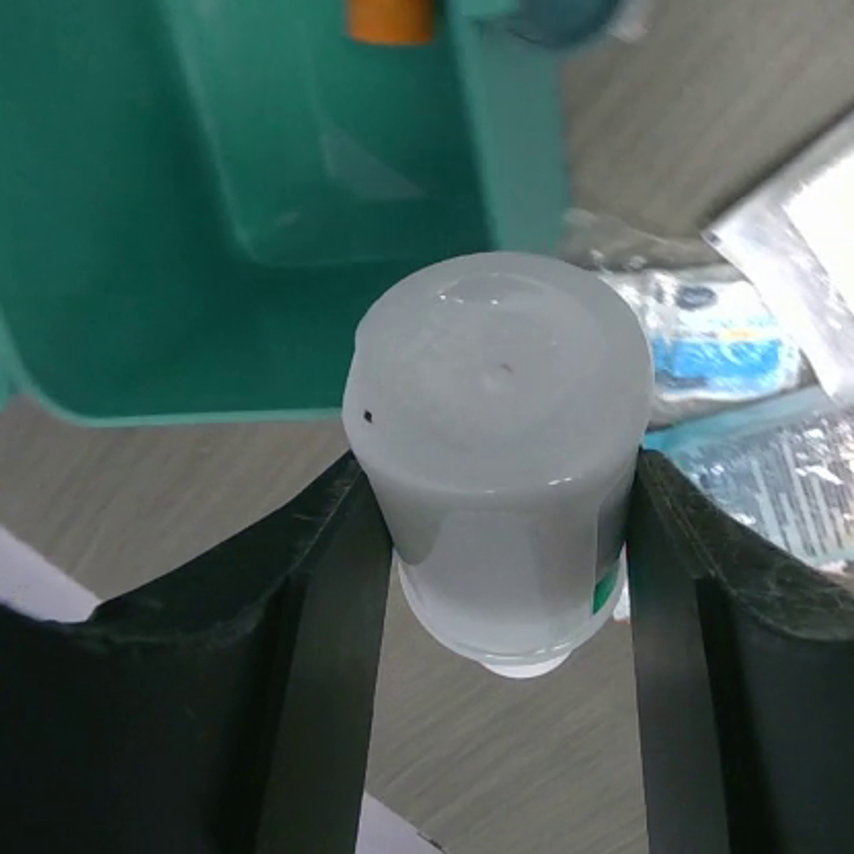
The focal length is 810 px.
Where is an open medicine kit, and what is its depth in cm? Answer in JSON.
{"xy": [167, 138], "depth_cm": 30.7}
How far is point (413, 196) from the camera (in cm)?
32.0
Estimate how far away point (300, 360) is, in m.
0.256
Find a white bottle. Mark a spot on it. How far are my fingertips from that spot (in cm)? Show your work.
Where the fingertips would meet: at (503, 456), depth ~ 14.9 cm
White bottle: at (499, 415), depth ~ 11.6 cm
Ahead = object depth - fingertip depth = 11.6 - 14.9 = -3.3 cm
Right of the fingertips ~ 0.0 cm
Down from the fingertips ~ -1.0 cm
Total distance = sqrt(ahead**2 + right**2 + down**2) = sqrt((-3.3)**2 + 0.0**2 + (-1.0)**2) = 3.4 cm
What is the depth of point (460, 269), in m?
0.134
